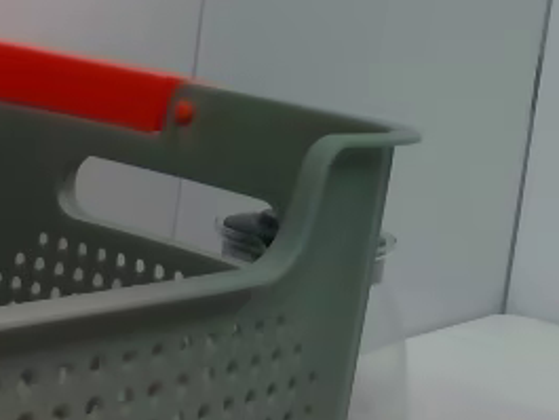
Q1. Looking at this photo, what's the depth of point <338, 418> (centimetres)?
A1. 41.1 cm

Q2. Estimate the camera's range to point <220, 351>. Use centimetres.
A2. 35.0 cm

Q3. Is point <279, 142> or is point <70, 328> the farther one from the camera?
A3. Point <279, 142>

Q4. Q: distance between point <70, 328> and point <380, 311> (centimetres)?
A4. 36.1 cm

